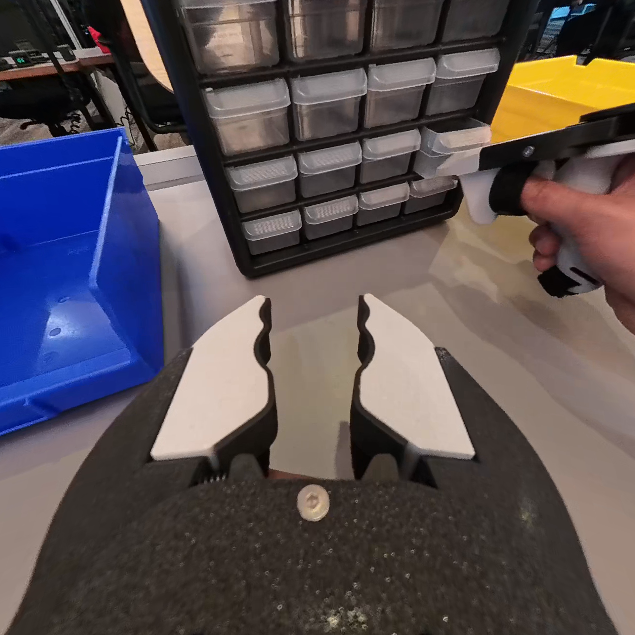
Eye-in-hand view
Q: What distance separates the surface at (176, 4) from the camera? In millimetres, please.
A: Close to 137 millimetres.
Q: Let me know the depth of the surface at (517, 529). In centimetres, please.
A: I'd estimate 4.9 centimetres.
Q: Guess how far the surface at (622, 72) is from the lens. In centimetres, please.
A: 37.1 centimetres from the camera.
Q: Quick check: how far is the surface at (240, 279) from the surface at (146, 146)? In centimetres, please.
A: Approximately 290.4 centimetres.
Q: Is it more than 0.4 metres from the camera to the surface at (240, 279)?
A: no
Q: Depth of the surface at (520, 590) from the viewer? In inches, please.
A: The depth is 1.6 inches.
